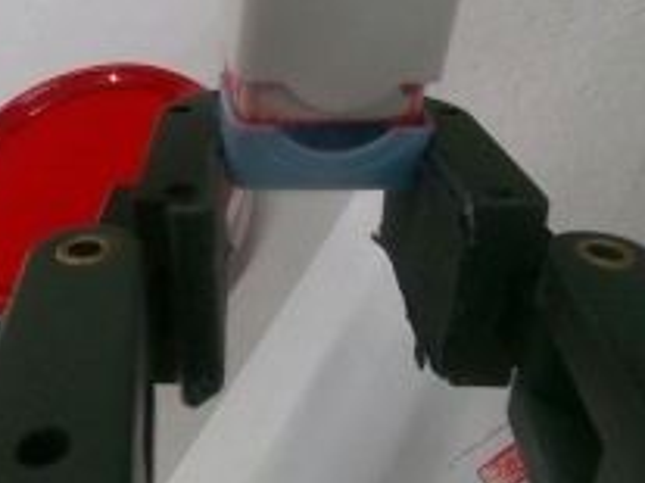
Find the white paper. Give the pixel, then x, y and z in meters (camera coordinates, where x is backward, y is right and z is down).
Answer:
[350,462], at (-0.133, 0.005, 0.043)

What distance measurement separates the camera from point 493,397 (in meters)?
0.14

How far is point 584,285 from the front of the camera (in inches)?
2.94

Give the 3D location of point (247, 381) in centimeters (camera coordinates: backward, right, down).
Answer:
(-14.4, -1.6, 3.0)

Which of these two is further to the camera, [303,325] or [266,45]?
[303,325]

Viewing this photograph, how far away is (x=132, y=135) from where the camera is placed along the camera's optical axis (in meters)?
0.17

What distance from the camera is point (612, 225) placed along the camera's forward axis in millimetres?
155

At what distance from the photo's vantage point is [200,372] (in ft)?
0.28

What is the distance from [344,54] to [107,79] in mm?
109

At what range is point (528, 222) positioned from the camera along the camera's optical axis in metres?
0.08

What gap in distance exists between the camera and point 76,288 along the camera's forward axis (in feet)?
0.23

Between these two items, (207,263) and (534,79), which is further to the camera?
(534,79)

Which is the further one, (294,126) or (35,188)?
(35,188)

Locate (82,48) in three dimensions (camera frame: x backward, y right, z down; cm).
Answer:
(-20.8, -7.7, -6.2)

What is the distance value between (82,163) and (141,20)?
0.07 meters

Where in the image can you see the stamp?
[344, 14]

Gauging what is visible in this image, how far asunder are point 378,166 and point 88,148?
0.324 feet

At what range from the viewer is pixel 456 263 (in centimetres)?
8.5

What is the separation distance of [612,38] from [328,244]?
9.8 cm
